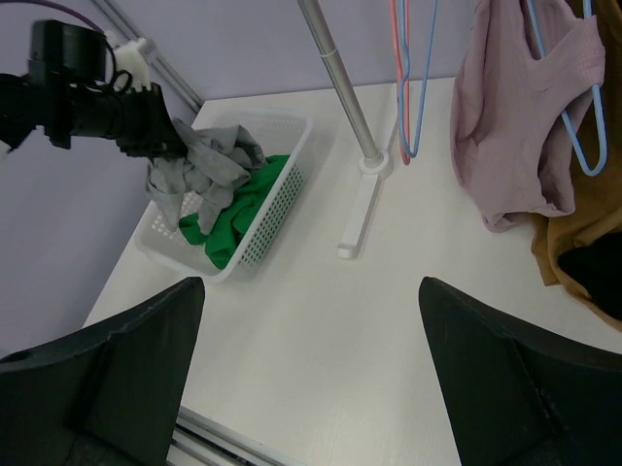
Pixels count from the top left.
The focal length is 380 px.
Of the basket at pixel [283, 208] and the spot at pixel [557, 134], the one in front from the camera's view is the spot at pixel [557, 134].
The depth of the spot at pixel [61, 34] is 16.0 in.
Along the camera's viewing axis, the spot at pixel [261, 76] is 35.1 in out.
Along the optical axis, the spot at pixel [306, 76] is offset behind the spot at pixel [543, 151] by 19.1 in.
Between the spot at pixel [138, 300] and the spot at pixel [386, 348], the object deeper in the scene is the spot at pixel [138, 300].
